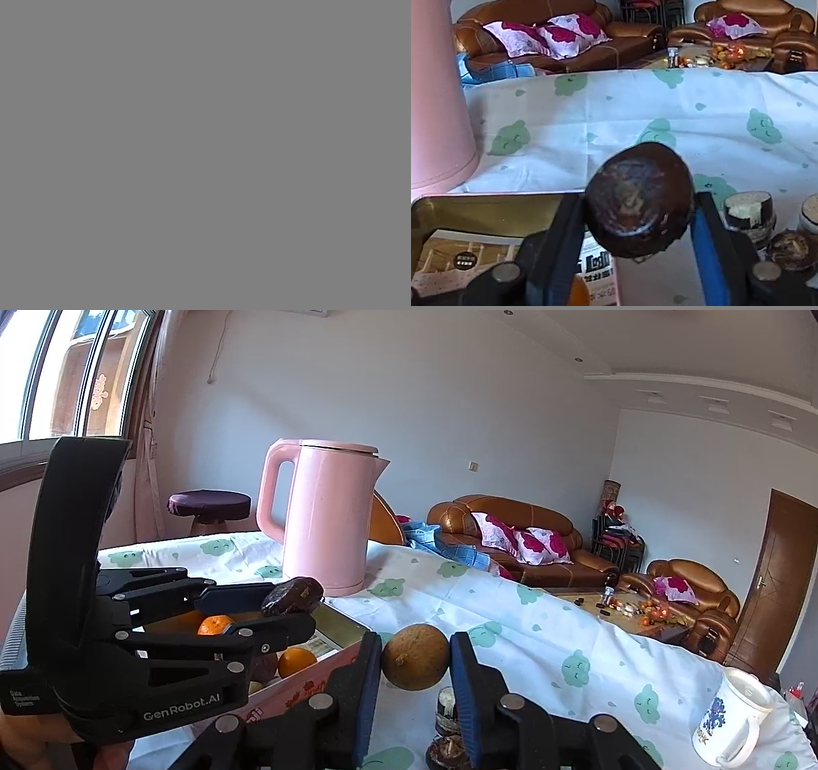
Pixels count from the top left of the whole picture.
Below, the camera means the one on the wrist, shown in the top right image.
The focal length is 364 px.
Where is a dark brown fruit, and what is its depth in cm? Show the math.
Location: (639, 208)
Opposite edges: (593, 235), (687, 168)
Span in pixels = sqrt((687 - 593)**2 + (235 - 168)**2) = 115 px
Physical span ~ 3.7 cm
Depth = focal length * physical span / span in pixels = 364 * 3.7 / 115 = 11.7 cm
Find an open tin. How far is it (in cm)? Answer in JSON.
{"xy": [422, 228], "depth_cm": 23.5}
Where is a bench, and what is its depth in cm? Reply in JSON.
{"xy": [707, 121], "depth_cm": 45.8}
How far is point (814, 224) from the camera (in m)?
0.232
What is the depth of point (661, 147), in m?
0.123
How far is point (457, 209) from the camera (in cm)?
24.7
